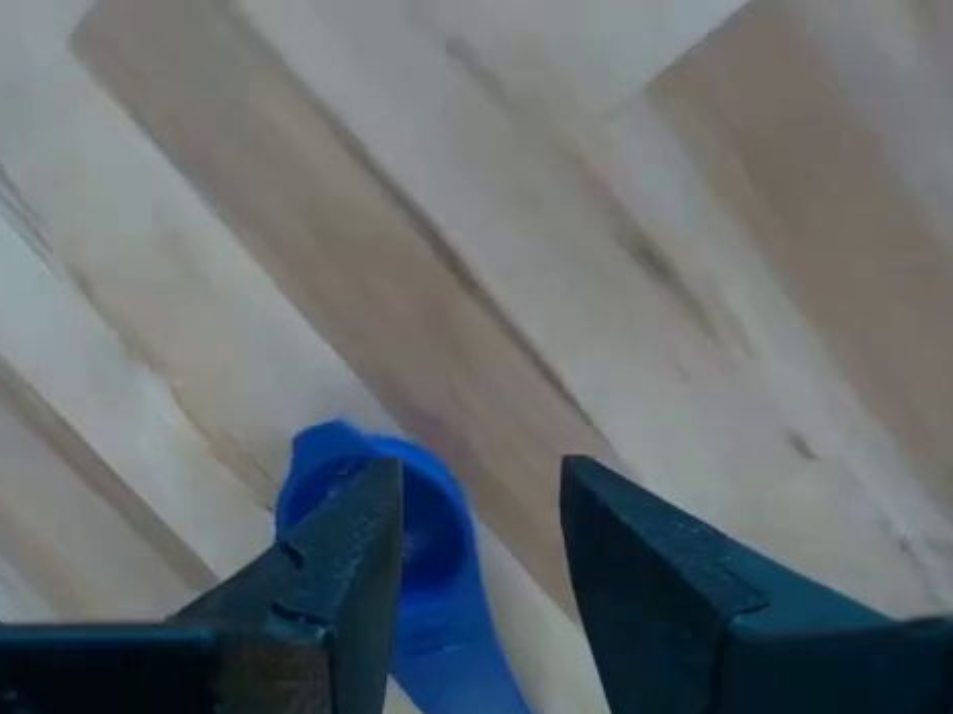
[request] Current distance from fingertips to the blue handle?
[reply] The fingertips are 11.2 cm from the blue handle.
